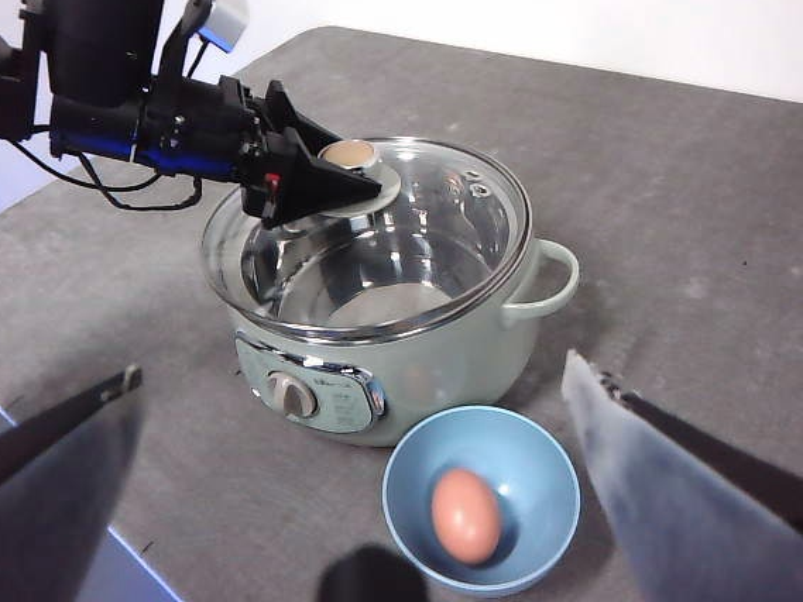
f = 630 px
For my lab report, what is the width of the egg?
Maybe 4.4 cm.
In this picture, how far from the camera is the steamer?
The camera is 42.1 cm from the steamer.
